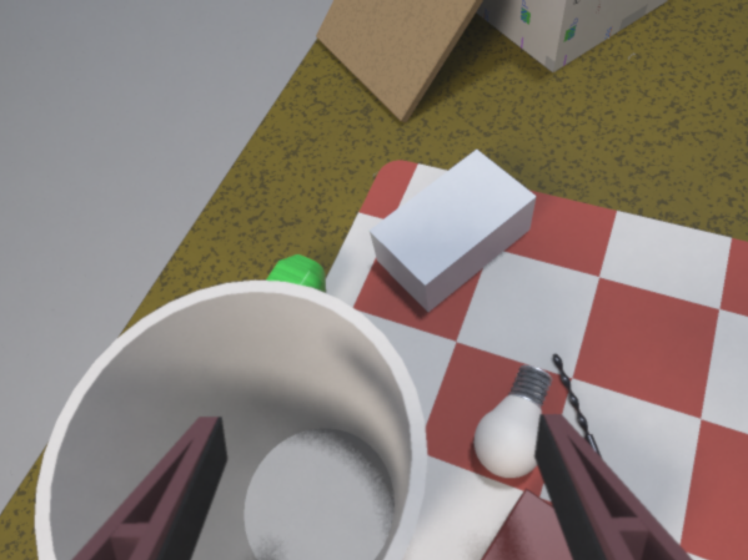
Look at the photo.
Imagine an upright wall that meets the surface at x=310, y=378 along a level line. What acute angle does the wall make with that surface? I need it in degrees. 8
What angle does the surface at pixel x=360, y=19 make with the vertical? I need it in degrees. 47
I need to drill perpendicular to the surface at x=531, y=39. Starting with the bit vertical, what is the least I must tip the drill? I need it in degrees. 90
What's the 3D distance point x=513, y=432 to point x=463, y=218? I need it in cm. 8.0
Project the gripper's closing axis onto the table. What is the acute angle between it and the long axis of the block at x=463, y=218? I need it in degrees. 39
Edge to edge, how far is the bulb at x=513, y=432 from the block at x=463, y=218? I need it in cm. 4.1
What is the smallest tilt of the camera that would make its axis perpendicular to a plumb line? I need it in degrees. 60
